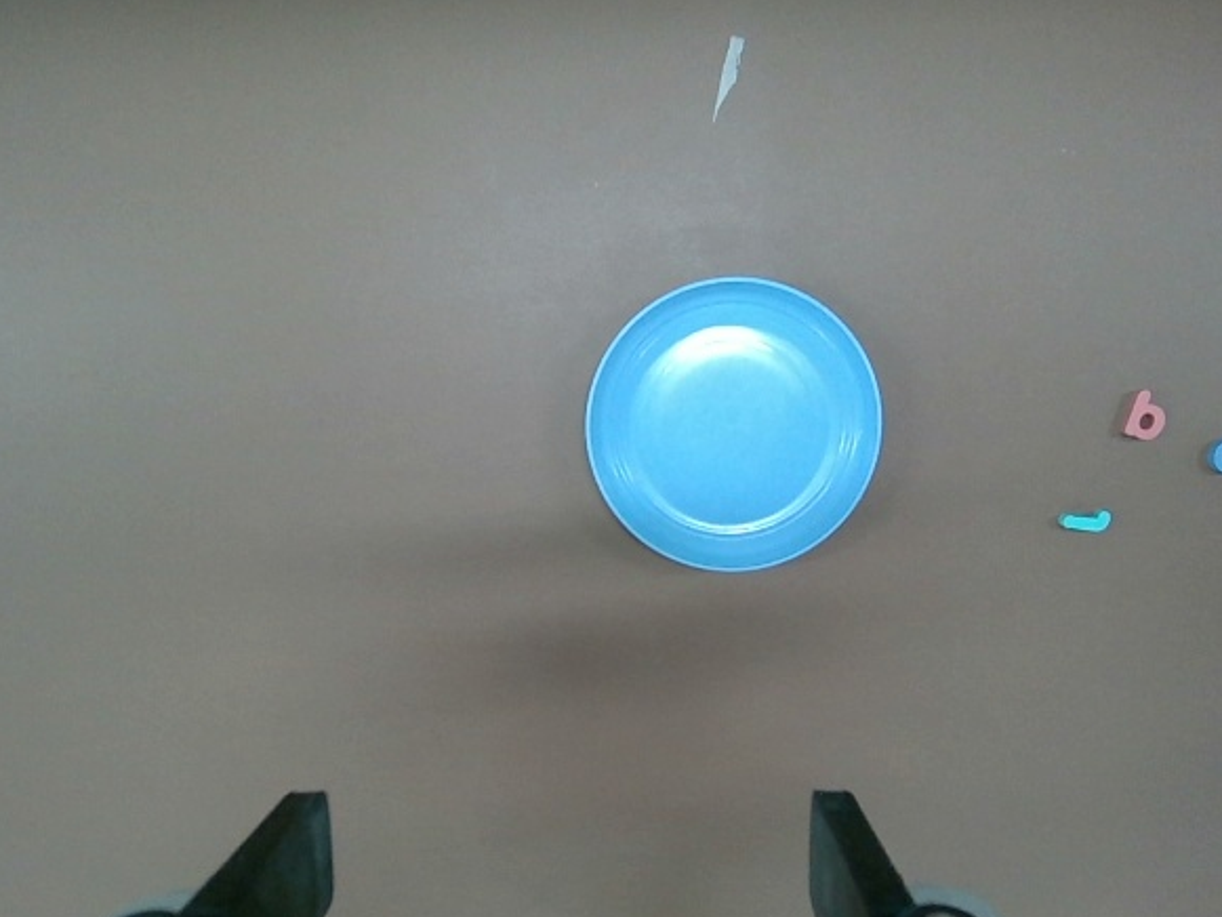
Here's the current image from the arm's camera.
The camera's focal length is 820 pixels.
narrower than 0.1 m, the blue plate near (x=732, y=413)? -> Nope.
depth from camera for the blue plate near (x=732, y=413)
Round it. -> 0.56 m.
